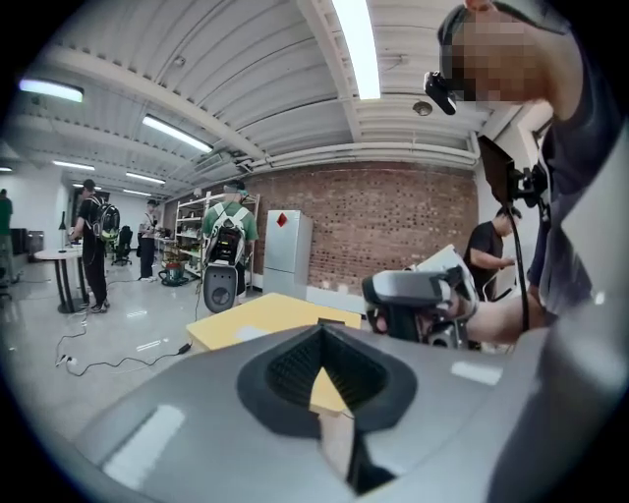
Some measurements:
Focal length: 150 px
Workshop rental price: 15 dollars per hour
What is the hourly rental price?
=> The rental price is 15 dollars per hour.
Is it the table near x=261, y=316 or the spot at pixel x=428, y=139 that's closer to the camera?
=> the table near x=261, y=316
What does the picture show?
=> A fisheye view of a bright workshop with a brick wall, a fridge, tables and several people, some wearing backpacks, seen past a grey gripper in the foreground.
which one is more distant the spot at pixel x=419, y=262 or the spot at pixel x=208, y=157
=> the spot at pixel x=208, y=157
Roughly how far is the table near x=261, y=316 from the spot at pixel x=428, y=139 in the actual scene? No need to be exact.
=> 2.9 m
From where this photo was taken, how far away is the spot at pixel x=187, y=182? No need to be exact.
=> 3.6 m
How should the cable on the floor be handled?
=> Lift it gently, without yanking.
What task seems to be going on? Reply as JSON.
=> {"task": "people working with hand-held gripper devices in a workshop"}
